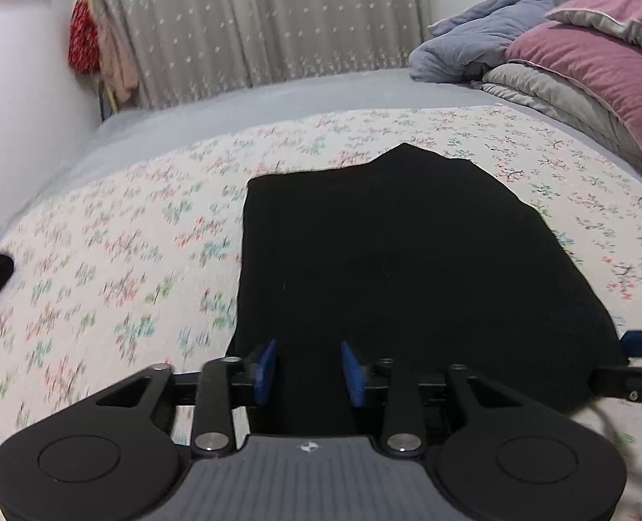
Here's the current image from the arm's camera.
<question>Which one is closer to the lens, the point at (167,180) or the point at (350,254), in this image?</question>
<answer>point at (350,254)</answer>
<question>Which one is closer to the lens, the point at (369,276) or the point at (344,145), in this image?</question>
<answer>point at (369,276)</answer>
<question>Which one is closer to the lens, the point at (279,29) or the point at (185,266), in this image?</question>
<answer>point at (185,266)</answer>
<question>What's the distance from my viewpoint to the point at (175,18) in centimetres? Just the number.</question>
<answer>158.0</answer>
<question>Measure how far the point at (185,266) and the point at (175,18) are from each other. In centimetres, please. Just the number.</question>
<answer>229.1</answer>
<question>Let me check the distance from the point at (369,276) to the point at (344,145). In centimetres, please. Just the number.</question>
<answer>30.6</answer>
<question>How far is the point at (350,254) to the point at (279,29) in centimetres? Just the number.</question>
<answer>223.3</answer>
